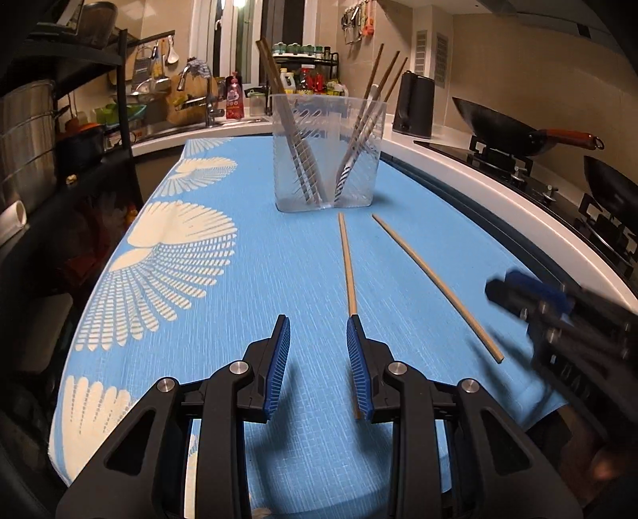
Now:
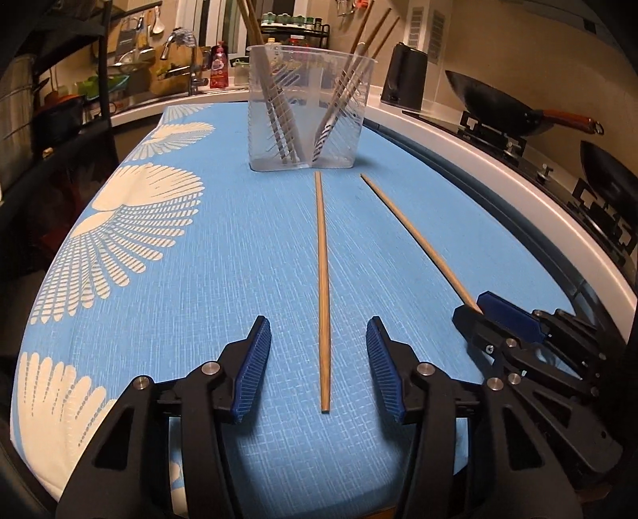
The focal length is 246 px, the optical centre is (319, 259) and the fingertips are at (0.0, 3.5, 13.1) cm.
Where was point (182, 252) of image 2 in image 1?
[224, 290]
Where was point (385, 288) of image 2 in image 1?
[403, 319]
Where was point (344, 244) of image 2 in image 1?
[367, 282]
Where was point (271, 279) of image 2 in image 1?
[306, 313]
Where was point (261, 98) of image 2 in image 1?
[285, 144]
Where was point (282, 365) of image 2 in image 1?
[320, 382]
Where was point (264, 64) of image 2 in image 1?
[287, 113]
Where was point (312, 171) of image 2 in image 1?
[334, 212]
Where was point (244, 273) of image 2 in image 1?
[283, 309]
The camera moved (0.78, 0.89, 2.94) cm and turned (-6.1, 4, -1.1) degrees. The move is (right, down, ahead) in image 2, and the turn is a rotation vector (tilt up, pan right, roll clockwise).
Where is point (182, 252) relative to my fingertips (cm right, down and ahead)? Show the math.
Match in image 1: (224, 290)
Lens distortion: too large to triangulate
Depth by eye ≈ 16.2 cm
Right of the camera ≈ -10.2 cm
Down from the camera ≈ -0.6 cm
From the fingertips = (right, down, depth) − fingertips = (-10.2, -0.6, 16.2) − (0.0, 3.5, 13.1) = (-10.2, -4.1, 3.1) cm
Would closing now pinch that exact spot? no
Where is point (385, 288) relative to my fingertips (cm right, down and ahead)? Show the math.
Match in image 1: (403, 319)
Lens distortion: small
With the camera's turn undone = (403, 319) rotated by (6.1, -4, 1.1) degrees = (382, 292)
Shift in y = 292 − 288 = 4 px, too small to triangulate
Depth by eye ≈ 15.5 cm
Right of the camera ≈ 4.3 cm
Down from the camera ≈ 1.9 cm
From the fingertips = (right, down, depth) − fingertips = (4.3, 1.9, 15.5) − (0.0, 3.5, 13.1) = (4.3, -1.6, 2.4) cm
Would closing now pinch that exact spot? no
